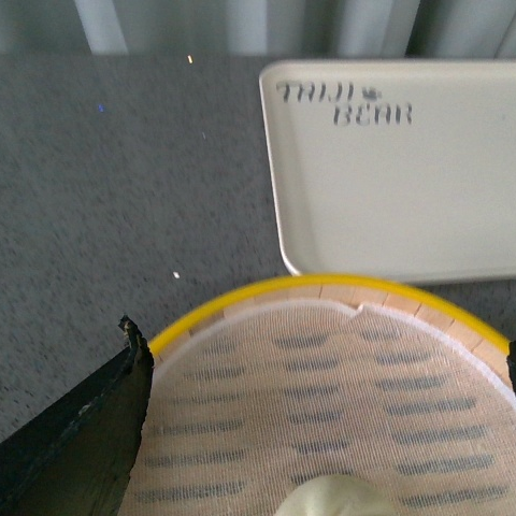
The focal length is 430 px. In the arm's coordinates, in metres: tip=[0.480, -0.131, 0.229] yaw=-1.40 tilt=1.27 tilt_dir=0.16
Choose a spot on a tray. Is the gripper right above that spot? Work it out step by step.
Tray: pixel (428, 134)
Going straight down, the gripper lands at: (293, 489)
Offset right in the image ≈ 0.129 m
Offset up in the image ≈ 0.315 m
Image right, in the arm's axes = (cos(yaw), sin(yaw)) = (cos(-1.40), sin(-1.40)) = (0.170, -0.985)
Image up, in the arm's axes = (-sin(yaw), cos(yaw)) = (0.985, 0.170)
Move = offset right · image right + offset up · image up = 0.129 · (0.170, -0.985) + 0.315 · (0.985, 0.170) = (0.332, -0.074) m
Goal = tip + move = (0.480, -0.131) + (0.332, -0.074) = (0.812, -0.205) m
Distance to move = √(0.332² + (-0.074)²) = 0.340 m
Lined up (within 0.02 m)? 0.340 ≥ 0.02, so no
